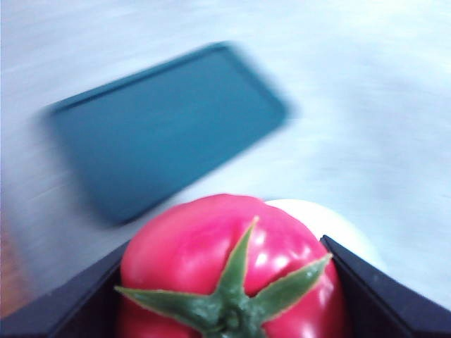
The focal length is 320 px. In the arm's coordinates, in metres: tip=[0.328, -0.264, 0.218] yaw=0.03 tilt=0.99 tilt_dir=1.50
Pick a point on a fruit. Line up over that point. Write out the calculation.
Fruit: at (232, 267)
Spot straight below the gripper: (233, 246)
Error right in the picture ≈ -0.005 m
Error up in the picture ≈ -0.018 m
Picture right, in the arm's axes = (cos(yaw), sin(yaw)) = (cos(0.03), sin(0.03)) = (1.000, 0.030)
Picture up, in the arm's axes = (-sin(yaw), cos(yaw)) = (-0.030, 1.000)
Move = error right × picture right + error up × picture up = -0.005 × (1.000, 0.030) + (-0.018) × (-0.030, 1.000) = (-0.004, -0.018) m
Target = tip + move = (0.328, -0.264) + (-0.004, -0.018) = (0.324, -0.282) m
Length of the move = √((-0.004)² + (-0.018)²) = 0.018 m
Lined up already (within 0.02 m)? 0.018 < 0.02, so yes
